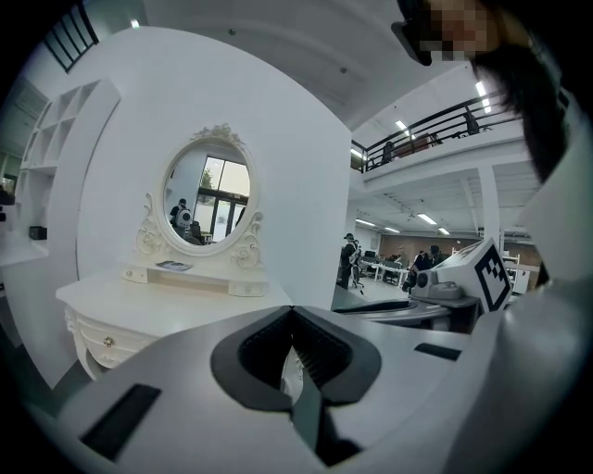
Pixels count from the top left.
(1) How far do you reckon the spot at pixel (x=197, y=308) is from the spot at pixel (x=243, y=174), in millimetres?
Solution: Close to 664 mm.
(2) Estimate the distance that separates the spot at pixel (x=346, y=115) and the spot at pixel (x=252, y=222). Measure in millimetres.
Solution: 4647 mm or so.
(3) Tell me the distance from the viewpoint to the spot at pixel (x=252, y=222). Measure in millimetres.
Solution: 697 mm, roughly.
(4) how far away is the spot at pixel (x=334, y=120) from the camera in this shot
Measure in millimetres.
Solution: That's 906 mm.
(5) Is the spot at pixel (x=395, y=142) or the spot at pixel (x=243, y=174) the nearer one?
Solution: The closer one is the spot at pixel (x=243, y=174).
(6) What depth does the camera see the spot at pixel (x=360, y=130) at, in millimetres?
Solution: The depth is 3806 mm.
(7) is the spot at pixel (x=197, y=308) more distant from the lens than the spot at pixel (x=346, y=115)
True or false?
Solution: false
